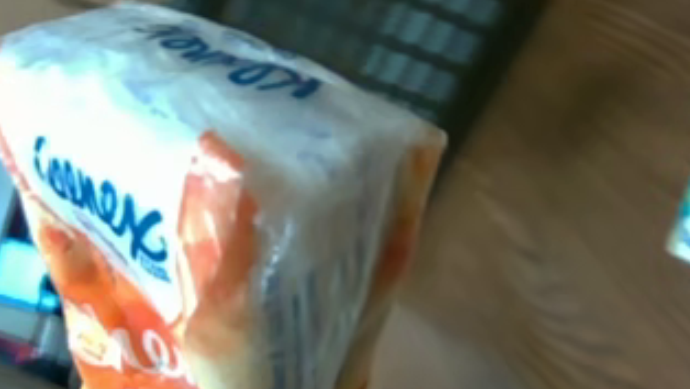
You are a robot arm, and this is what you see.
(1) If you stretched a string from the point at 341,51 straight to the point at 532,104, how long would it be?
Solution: 15.2 cm.
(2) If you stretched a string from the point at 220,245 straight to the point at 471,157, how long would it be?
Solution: 56.1 cm.
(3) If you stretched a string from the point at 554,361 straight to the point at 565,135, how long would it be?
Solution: 16.0 cm.
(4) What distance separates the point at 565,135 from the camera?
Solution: 51.0 cm.
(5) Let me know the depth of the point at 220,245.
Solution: 7.3 cm.
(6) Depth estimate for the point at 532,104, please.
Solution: 56.0 cm.
